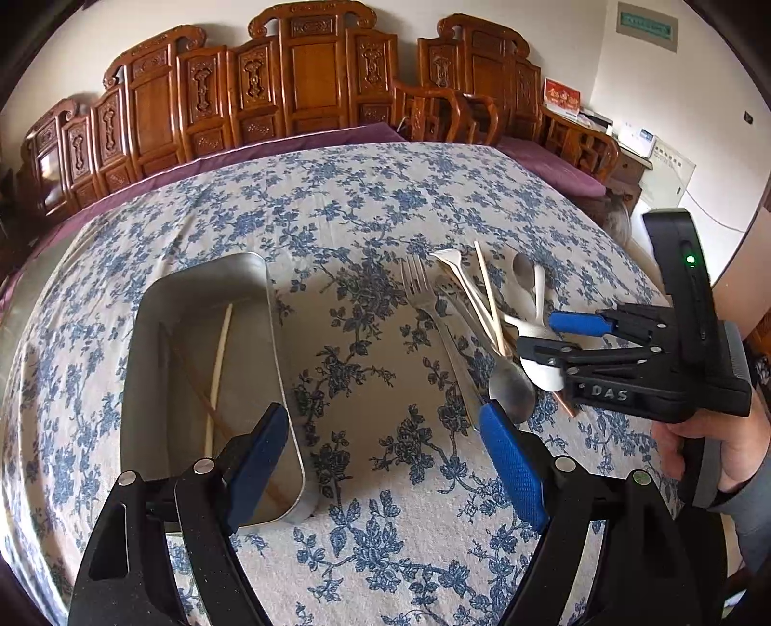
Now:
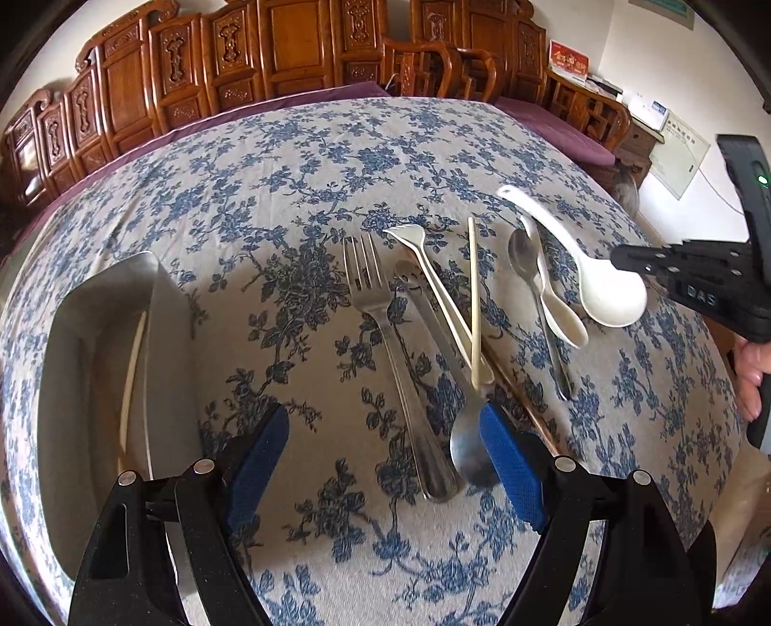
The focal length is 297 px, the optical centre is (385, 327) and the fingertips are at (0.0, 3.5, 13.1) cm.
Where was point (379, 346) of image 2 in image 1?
[431, 330]
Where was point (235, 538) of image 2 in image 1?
[326, 475]
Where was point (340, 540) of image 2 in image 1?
[415, 465]
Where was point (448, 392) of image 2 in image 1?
[481, 360]
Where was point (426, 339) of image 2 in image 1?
[463, 326]
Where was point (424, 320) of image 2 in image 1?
[461, 314]
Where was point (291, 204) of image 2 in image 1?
[347, 231]
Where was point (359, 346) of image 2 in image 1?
[417, 330]
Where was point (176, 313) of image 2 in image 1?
[272, 305]
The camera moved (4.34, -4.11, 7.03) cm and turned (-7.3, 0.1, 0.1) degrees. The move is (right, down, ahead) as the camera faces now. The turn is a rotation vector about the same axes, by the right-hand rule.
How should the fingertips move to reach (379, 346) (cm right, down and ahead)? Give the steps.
In image 1: (431, 330)
Lens distortion: small
Without the rotation = (431, 330) rotated by (7.3, -0.1, -0.1) degrees = (431, 292)
Parallax in y = 292 − 346 = -54 px
Pixels from centre = 292 − 327 = -35 px
Depth = (focal length × move down − pixels from centre × move ahead) / parallax = (297 × (-4.11) − (-35) × 7.03) / (-54) = (-1220.67 − (-246.05)) / (-54) = -974.62 / (-54) = 18.0 cm
Right of the camera = (x − centre x) × depth / focal length = (379 − 385) × 18.0 / 297 = -0.4 cm
Down from the camera = (y − centre y) × depth / focal length = (346 − 327) × 18.0 / 297 = 1.2 cm
Offset = (right, down, depth) − fingertips = (-0.4, 1.2, 18.0) − (0.0, 3.5, 13.1) = (-0.4, -2.3, 4.9) cm
Between the fingers? no
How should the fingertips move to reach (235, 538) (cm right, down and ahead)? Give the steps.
In image 1: (326, 475)
Lens distortion: too large to triangulate
Depth by eye ≈ 11.6 cm
Right of the camera ≈ -8.1 cm
Down from the camera ≈ 11.5 cm
Offset = (right, down, depth) − fingertips = (-8.1, 11.5, 11.6) − (0.0, 3.5, 13.1) = (-8.1, 8.0, -1.5) cm
Between the fingers? no
